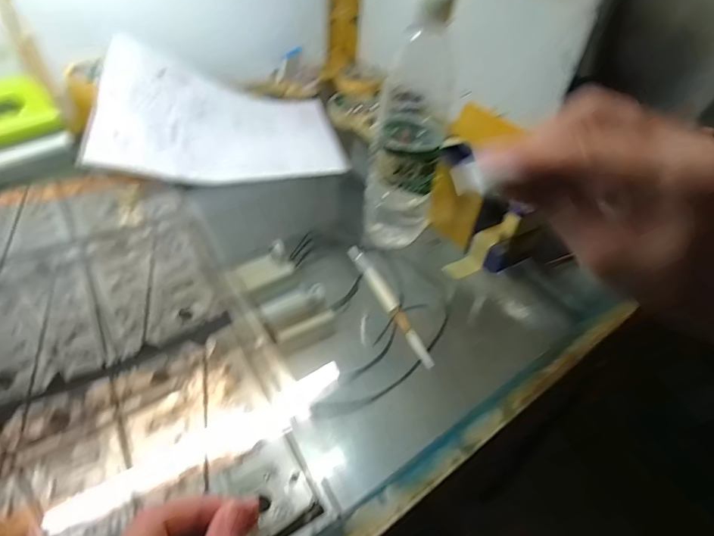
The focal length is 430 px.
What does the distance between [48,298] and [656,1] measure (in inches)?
30.01

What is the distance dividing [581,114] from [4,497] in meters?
0.377

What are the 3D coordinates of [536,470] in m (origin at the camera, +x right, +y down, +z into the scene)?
(0.474, 0.534, 1.142)

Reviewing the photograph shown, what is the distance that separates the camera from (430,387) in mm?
529

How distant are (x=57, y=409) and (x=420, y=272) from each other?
18.51 inches

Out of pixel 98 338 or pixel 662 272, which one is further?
pixel 98 338

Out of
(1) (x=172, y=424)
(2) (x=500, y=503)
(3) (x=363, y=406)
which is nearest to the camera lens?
(1) (x=172, y=424)

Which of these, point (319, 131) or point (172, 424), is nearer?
point (172, 424)

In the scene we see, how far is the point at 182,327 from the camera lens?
35.4cm

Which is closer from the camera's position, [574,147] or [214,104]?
[574,147]

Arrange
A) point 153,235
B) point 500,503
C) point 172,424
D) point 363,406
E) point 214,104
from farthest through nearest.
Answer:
1. point 500,503
2. point 214,104
3. point 363,406
4. point 153,235
5. point 172,424

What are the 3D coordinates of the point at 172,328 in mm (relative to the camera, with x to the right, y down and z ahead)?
(-153, 50, 352)

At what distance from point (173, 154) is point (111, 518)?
1.293 ft

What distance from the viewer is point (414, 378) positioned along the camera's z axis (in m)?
0.530

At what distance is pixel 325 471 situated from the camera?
44.1 centimetres

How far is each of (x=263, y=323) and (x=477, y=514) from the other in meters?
1.155

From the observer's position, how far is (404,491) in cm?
27.9

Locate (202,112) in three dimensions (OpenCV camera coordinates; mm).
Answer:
(-211, -212, 573)

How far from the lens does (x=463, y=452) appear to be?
0.302 meters

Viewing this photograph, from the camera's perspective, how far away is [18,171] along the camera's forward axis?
0.514 metres

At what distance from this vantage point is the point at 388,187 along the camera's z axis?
0.397 m

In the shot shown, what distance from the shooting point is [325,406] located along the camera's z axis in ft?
1.595

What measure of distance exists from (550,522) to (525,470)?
0.437 ft
